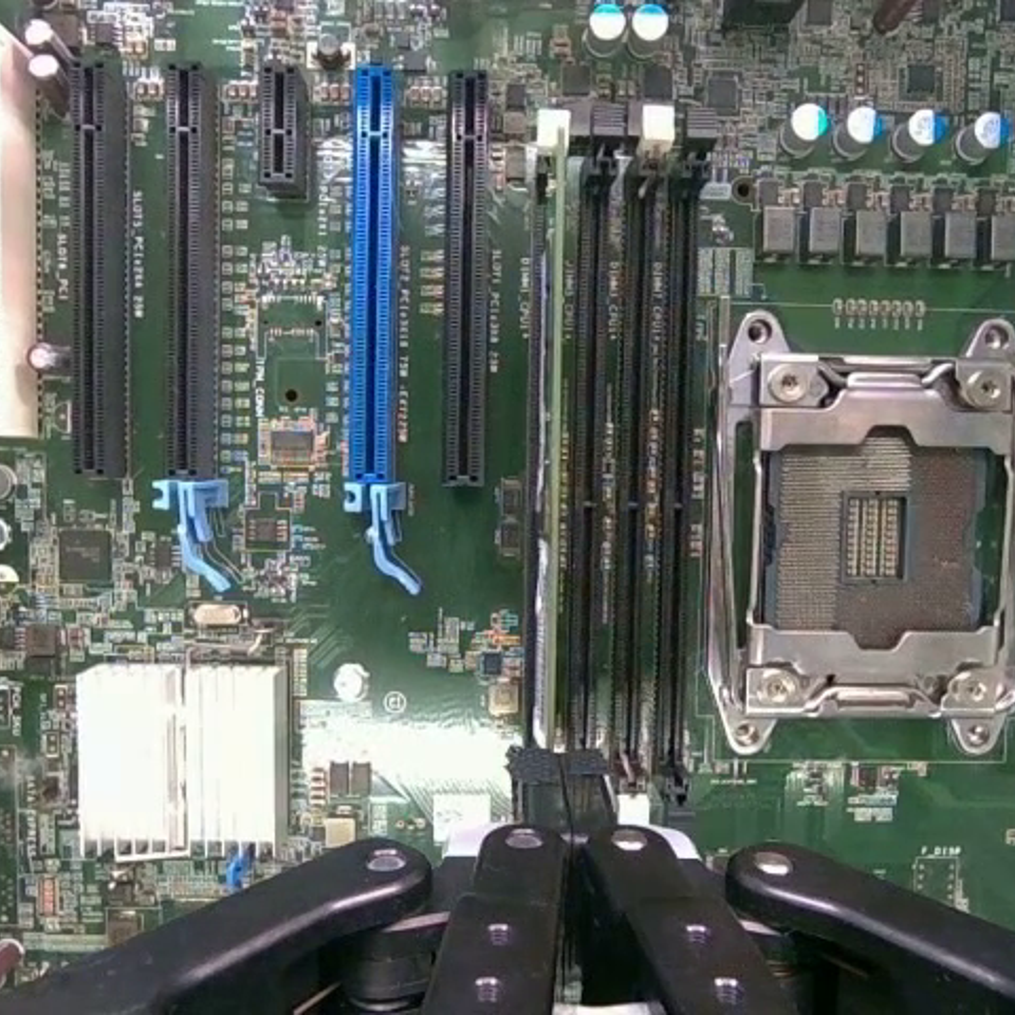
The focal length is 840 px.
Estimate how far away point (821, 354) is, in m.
0.192
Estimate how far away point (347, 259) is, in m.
0.189
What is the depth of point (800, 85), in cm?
19.0
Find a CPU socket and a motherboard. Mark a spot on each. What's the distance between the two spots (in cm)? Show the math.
CPU socket: at (876, 561), depth ≈ 19.3 cm
Motherboard: at (426, 392), depth ≈ 19.1 cm
Gap in the image plane ≈ 11.1 cm
Depth gap = 19.3 − 19.1 = 0.2 cm
Total distance = √(gap in the image plane² + depth gap²) = √(11.1² + 0.2²) = 11.1 cm
